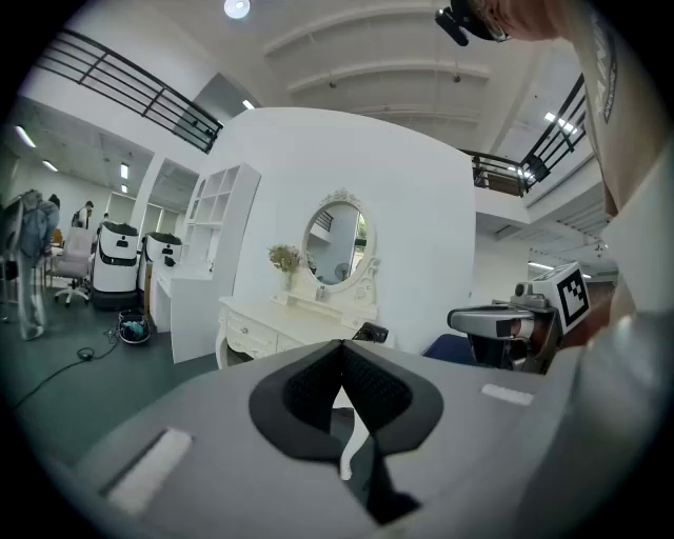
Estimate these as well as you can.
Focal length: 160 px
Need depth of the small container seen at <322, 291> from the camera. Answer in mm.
930 millimetres
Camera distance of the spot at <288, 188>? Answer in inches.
49.0 inches
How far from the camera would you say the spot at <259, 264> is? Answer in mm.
1281 millimetres
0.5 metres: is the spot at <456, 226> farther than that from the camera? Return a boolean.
true
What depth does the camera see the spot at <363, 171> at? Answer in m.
1.030 metres
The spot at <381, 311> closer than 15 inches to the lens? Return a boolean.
false
